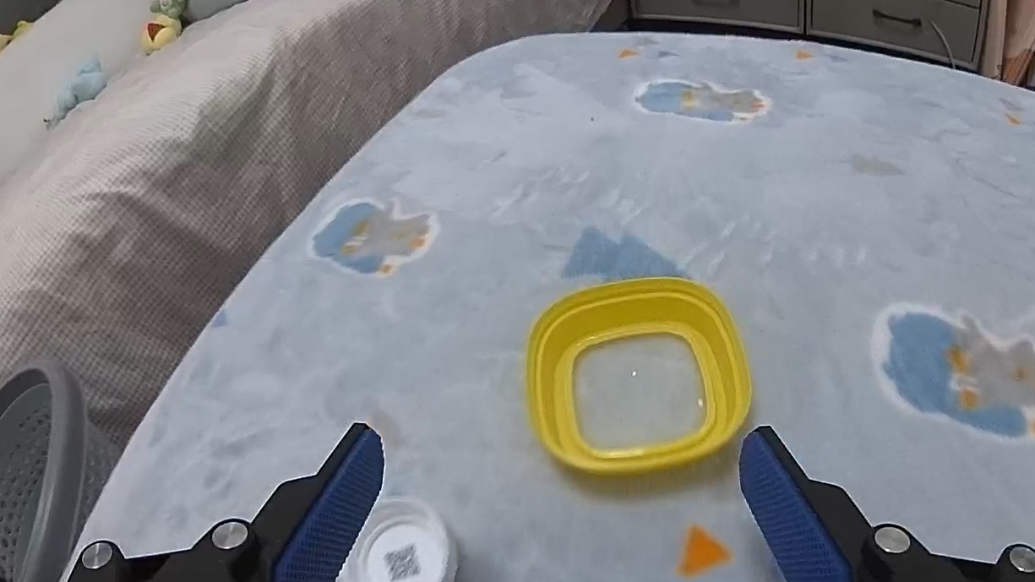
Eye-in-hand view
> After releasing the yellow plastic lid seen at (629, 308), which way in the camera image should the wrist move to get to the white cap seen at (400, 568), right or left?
left
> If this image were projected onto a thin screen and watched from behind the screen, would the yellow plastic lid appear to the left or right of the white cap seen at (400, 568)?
left
